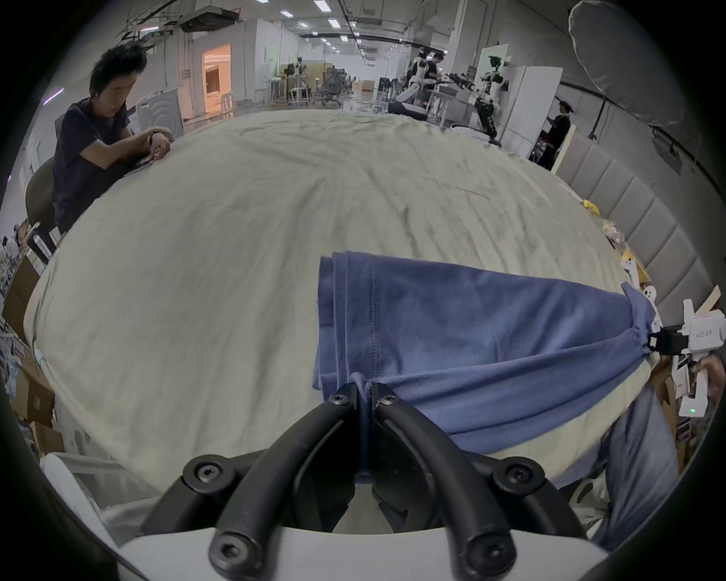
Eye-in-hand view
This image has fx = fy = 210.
* **3D dist the surface at column 296, row 418 to the surface at column 276, row 430:** 13 mm
* **farther from viewpoint the surface at column 446, row 416 vs the surface at column 289, row 251:** the surface at column 289, row 251
* **the surface at column 296, row 418 distance to camera:** 102 mm
* **spatial distance the surface at column 379, row 234 to the surface at column 235, row 300:** 138 mm
* **the surface at column 379, row 234 depth (from camera):** 200 mm
* **real distance the surface at column 289, row 251 to the surface at column 446, row 416:** 172 mm
* **which farther the surface at column 235, row 300 vs the surface at column 276, row 430:** the surface at column 235, row 300
* **the surface at column 455, row 142 depth (from camera):** 555 mm
